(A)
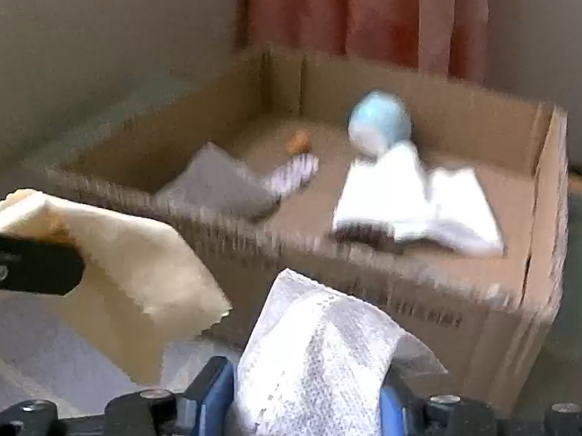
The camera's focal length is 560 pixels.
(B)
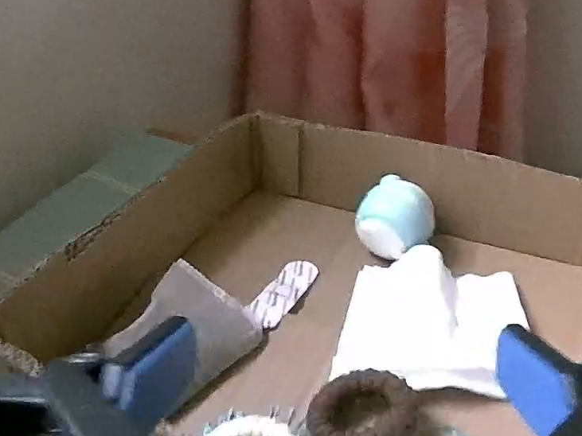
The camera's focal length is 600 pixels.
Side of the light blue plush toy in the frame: right.
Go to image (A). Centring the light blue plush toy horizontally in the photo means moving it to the left.
